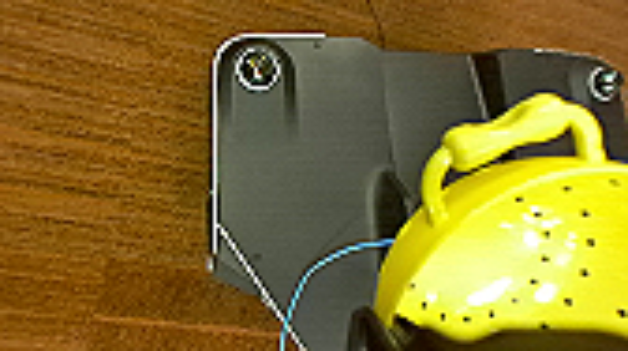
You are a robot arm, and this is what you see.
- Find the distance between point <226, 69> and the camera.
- About 17.3 in.
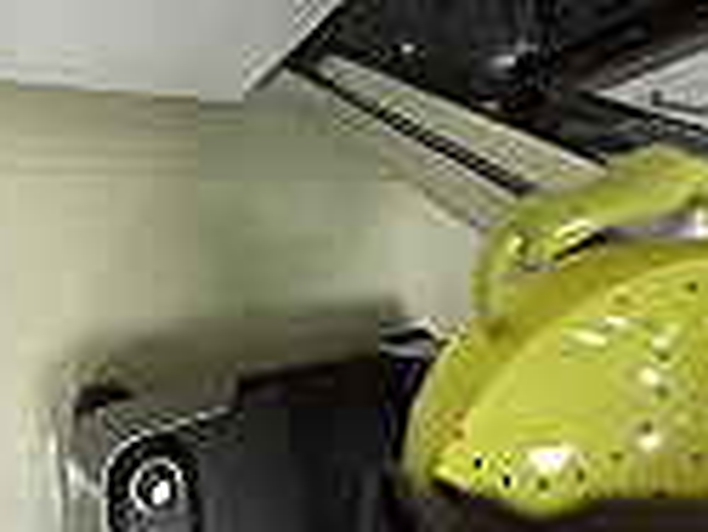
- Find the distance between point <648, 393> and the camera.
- About 6.7 in.
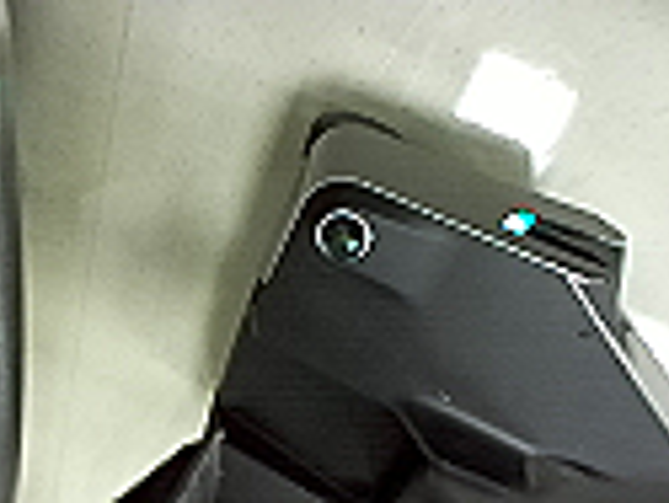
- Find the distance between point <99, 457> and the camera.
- About 46.5 in.
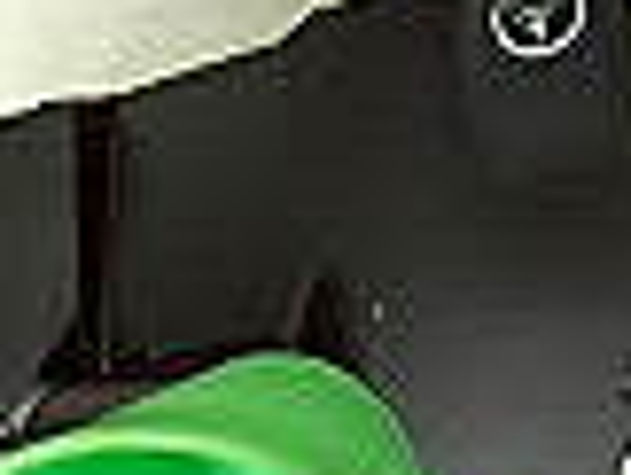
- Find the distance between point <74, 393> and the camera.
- About 17.8 in.
